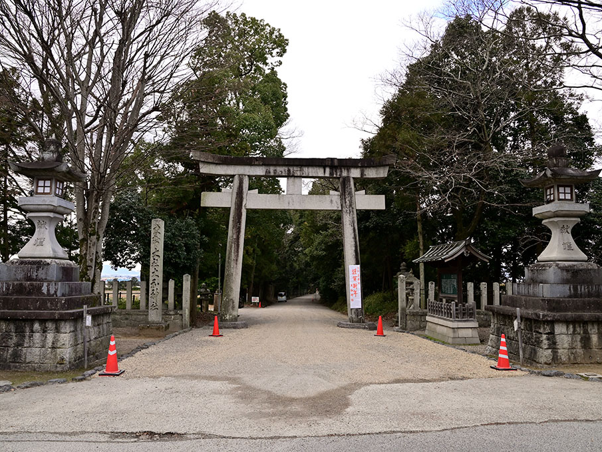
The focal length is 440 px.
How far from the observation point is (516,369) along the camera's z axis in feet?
25.9

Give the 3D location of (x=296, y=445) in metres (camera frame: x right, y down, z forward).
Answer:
(-0.05, 2.11, 4.25)

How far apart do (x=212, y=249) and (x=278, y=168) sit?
6932 mm

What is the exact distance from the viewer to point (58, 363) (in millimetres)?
7710

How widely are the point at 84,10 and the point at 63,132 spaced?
3136 millimetres

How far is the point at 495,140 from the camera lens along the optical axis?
61.3ft

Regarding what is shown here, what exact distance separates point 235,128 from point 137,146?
3941mm

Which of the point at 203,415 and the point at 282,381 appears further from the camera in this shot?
the point at 282,381

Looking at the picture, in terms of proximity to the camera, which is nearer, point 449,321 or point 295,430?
point 295,430

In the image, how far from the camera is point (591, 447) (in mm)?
4263

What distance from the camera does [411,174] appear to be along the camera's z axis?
684 inches

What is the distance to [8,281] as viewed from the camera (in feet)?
26.2

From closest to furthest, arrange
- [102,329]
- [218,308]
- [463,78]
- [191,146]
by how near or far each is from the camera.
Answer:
[102,329]
[191,146]
[463,78]
[218,308]

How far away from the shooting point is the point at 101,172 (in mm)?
11807

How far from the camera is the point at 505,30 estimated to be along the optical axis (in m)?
13.7

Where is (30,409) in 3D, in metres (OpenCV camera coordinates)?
(-3.32, 2.26, 5.40)

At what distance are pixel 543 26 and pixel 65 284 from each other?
1342cm

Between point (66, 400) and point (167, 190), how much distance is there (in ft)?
40.9

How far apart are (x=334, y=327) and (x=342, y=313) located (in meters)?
12.7

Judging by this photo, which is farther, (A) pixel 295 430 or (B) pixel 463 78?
(B) pixel 463 78

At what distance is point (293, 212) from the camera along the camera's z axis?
142 ft

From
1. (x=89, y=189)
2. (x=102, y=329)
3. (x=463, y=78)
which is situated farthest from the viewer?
(x=463, y=78)

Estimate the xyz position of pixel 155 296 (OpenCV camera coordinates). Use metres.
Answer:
(-4.66, 2.26, 14.14)
